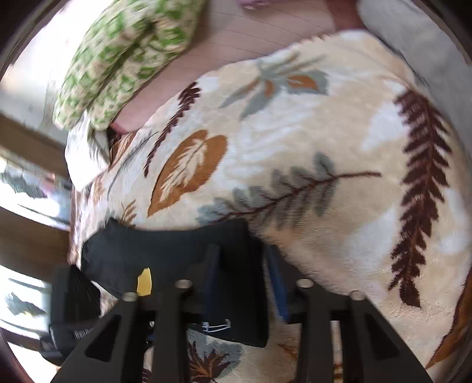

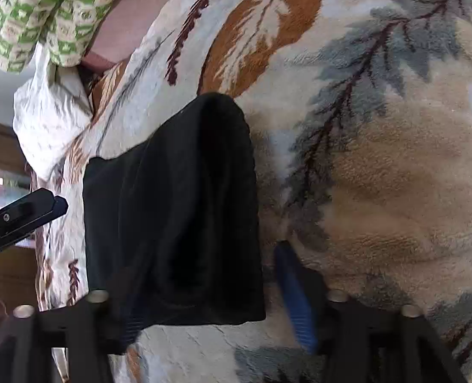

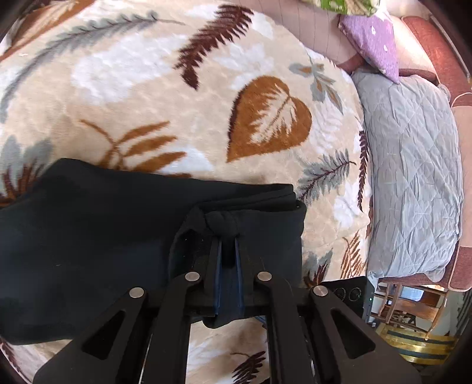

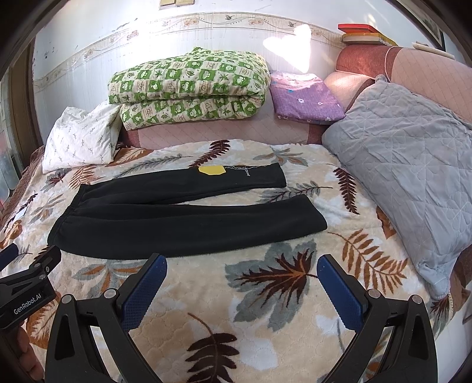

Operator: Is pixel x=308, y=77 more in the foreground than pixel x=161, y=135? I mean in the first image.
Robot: yes
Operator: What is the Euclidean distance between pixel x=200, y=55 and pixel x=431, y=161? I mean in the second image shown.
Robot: They're about 0.228 metres apart.
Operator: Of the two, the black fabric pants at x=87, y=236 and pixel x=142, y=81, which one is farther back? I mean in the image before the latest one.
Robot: Farther: pixel x=142, y=81
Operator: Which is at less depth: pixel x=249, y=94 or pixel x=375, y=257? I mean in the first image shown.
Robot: Pixel x=375, y=257 is in front.
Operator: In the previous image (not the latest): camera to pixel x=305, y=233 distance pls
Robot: I'd say 0.230 metres.
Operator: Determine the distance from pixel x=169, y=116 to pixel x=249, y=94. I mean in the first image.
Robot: Straight line: 0.209 metres.
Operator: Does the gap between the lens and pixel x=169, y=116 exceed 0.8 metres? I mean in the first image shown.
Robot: no
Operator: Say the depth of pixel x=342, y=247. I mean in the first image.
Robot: It's roughly 0.117 metres from the lens.
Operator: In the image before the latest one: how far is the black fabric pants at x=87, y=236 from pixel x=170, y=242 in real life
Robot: Roughly 0.067 metres in a straight line.
